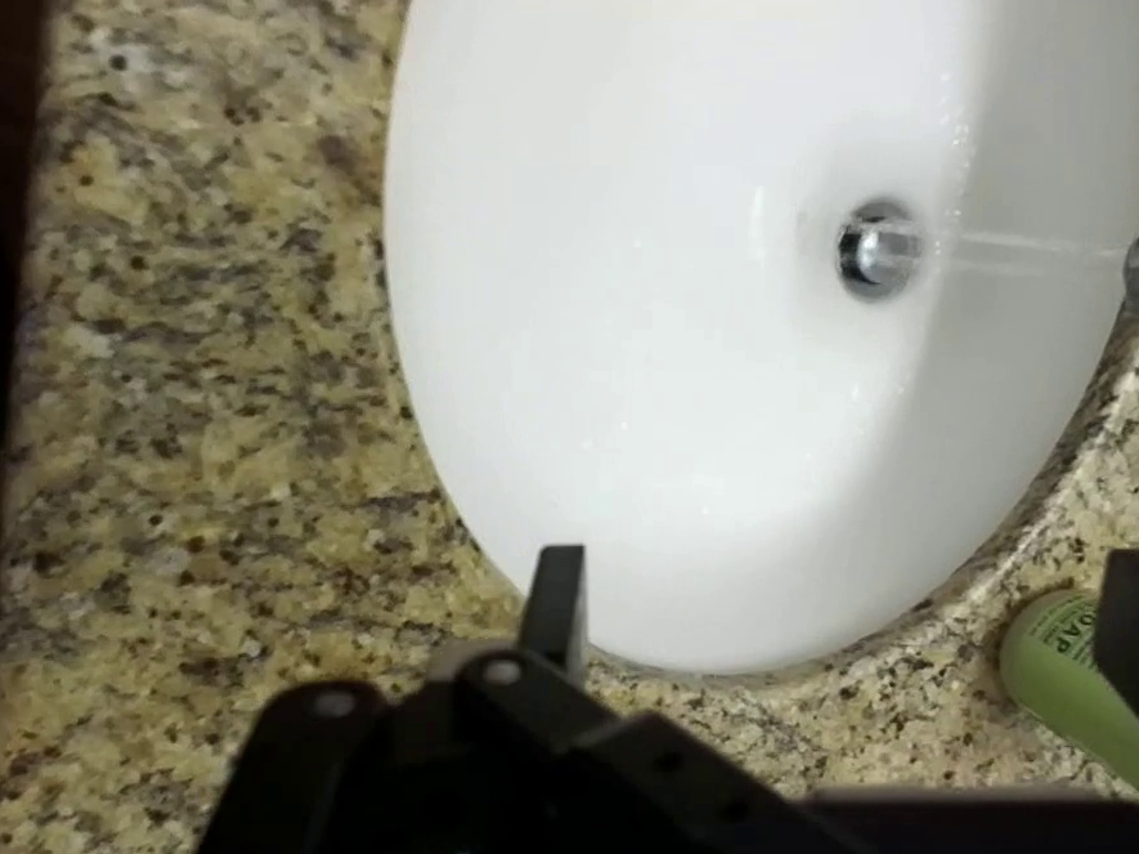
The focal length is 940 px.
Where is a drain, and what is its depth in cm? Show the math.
Pixel: (879, 250)
Endpoints: (846, 283), (911, 217)
Size in pixels = √((911 - 846)² + (283 - 217)²) = 93 px
Physical size ≈ 5.6 cm
Distance from the camera = focal length · physical size / size in pixels = 940 · 5.6 / 93 = 56.6 cm
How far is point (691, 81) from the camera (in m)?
0.470
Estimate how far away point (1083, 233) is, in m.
0.487
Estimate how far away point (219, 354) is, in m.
0.309
